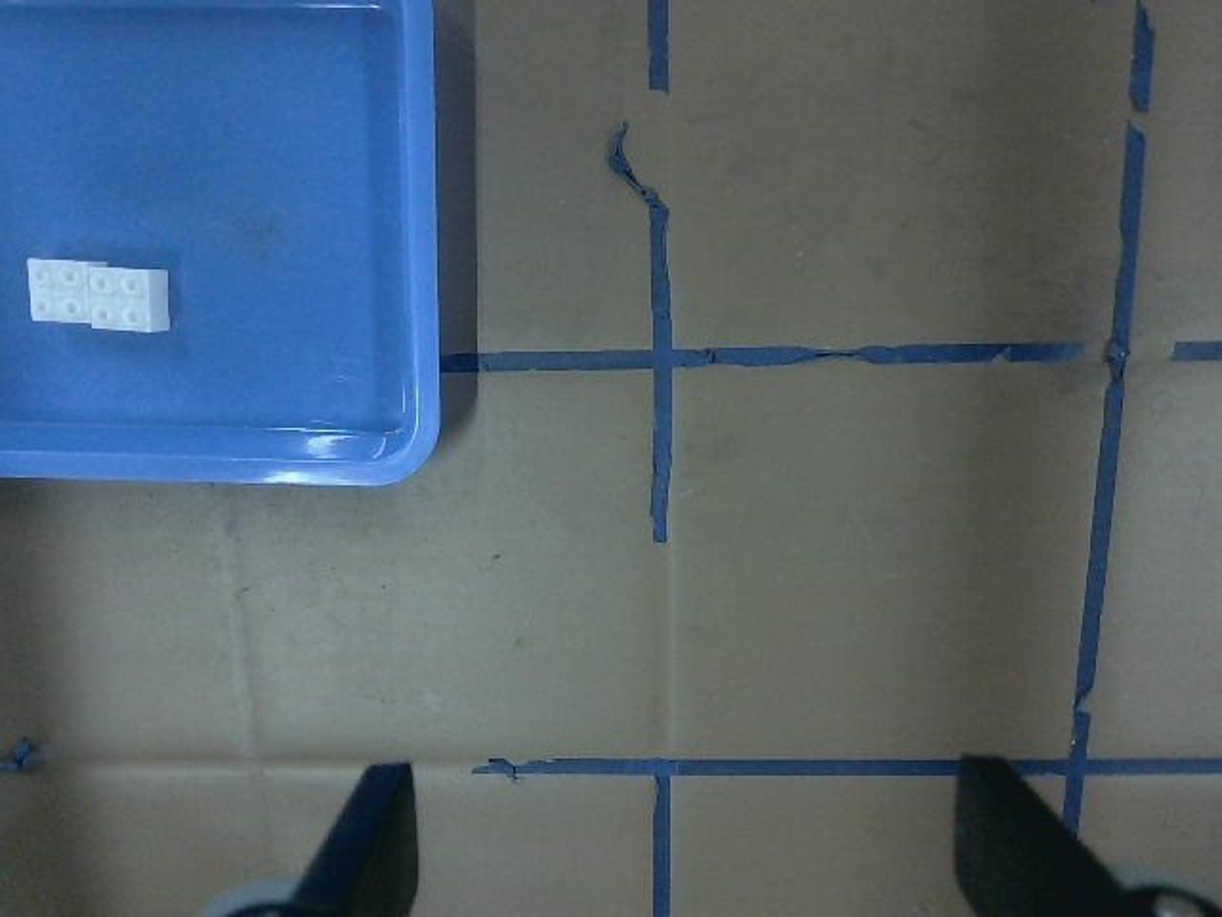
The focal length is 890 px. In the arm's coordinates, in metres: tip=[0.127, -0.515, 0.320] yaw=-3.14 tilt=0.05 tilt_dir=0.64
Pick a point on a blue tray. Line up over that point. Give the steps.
Blue tray: at (231, 144)
Going straight down, the gripper lands at: (662, 479)
Offset right in the picture ≈ -0.221 m
Offset up in the picture ≈ 0.181 m
Picture right, in the arm's axes = (cos(yaw), sin(yaw)) = (cos(-3.14), sin(-3.14)) = (-1.000, -0.002)
Picture up, in the arm's axes = (-sin(yaw), cos(yaw)) = (0.002, -1.000)
Move = offset right × picture right + offset up × picture up = -0.221 × (-1.000, -0.002) + 0.181 × (0.002, -1.000) = (0.221, -0.181) m
Goal = tip + move = (0.127, -0.515) + (0.221, -0.181) = (0.348, -0.696) m
Length of the move = √(0.221² + (-0.181)²) = 0.286 m
Lined up to begin with (within 0.02 m)? 0.286 ≥ 0.02, so no
